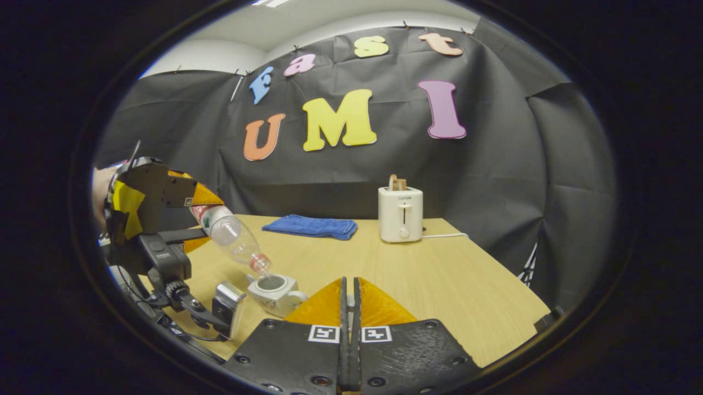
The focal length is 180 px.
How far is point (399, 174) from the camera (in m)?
0.698
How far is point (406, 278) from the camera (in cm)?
31.8
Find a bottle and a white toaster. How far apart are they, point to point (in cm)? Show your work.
Bottle: at (228, 232), depth ≈ 20.3 cm
White toaster: at (399, 202), depth ≈ 48.2 cm
Gap in the image plane ≈ 30.7 cm
Depth gap = 48.2 − 20.3 = 27.9 cm
Straight-line distance = √(gap in the image plane² + depth gap²) = √(30.7² + 27.9²) = 41.5 cm
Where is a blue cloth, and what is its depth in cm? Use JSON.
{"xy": [299, 225], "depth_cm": 66.0}
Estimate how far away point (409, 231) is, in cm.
49.1
